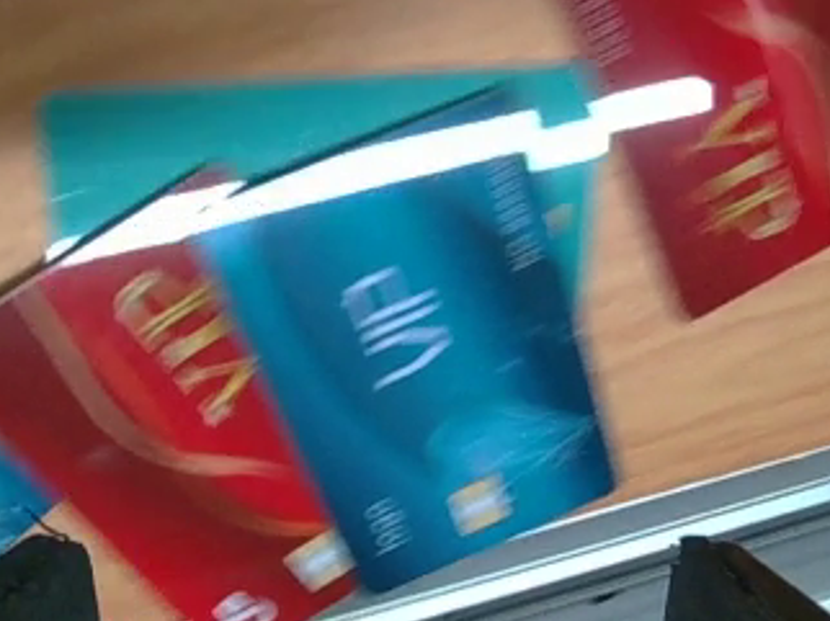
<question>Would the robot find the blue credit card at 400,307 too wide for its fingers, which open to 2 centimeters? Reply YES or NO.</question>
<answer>YES.</answer>
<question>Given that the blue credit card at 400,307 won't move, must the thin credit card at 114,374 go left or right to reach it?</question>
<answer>Right.</answer>
